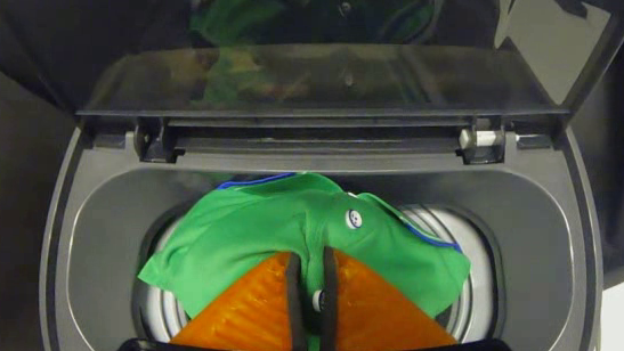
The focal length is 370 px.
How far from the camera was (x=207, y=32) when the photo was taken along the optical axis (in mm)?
173

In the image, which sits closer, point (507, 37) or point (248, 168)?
point (507, 37)

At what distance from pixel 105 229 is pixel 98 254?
2.3cm

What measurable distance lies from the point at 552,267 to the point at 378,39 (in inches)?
7.69

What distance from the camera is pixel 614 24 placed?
146 millimetres

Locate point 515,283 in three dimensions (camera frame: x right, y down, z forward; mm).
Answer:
(139, 94, 227)

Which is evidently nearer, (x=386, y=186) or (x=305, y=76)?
(x=305, y=76)

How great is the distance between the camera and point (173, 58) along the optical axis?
0.194 meters

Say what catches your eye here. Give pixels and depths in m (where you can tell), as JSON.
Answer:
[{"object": "dark top-loading washing machine", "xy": [95, 251], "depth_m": 0.241}, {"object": "green garment", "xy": [278, 228]}]

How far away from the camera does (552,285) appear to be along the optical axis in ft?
0.641

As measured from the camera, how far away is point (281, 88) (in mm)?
216

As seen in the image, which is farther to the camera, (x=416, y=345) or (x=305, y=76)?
(x=305, y=76)

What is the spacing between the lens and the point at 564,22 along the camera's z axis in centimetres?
15.2

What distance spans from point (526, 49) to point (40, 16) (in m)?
0.283

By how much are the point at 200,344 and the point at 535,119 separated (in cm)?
24.9

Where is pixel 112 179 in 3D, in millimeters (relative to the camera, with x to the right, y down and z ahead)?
(-145, 9, 247)

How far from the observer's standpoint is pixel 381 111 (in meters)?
0.233

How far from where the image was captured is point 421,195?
0.833 ft
